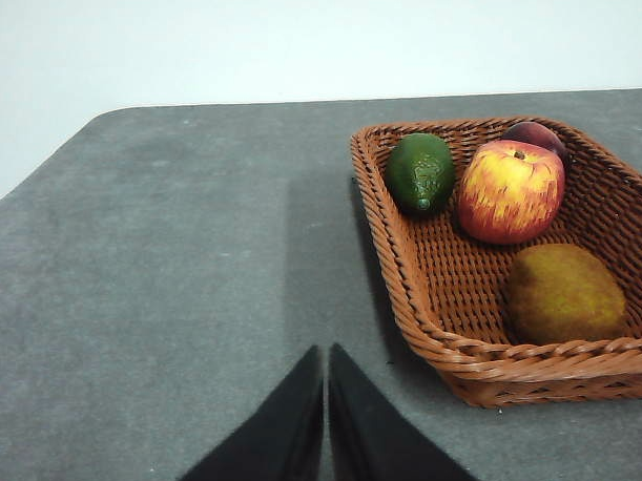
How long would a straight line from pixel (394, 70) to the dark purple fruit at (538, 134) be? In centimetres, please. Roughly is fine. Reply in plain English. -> Taking depth into account, pixel (394, 70) and the dark purple fruit at (538, 134) are 35 cm apart.
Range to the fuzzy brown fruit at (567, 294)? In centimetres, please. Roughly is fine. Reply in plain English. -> Along the camera's viewing axis, the fuzzy brown fruit at (567, 294) is 24 cm out.
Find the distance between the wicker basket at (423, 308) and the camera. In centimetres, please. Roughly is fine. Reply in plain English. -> Looking through the camera, the wicker basket at (423, 308) is about 22 cm away.
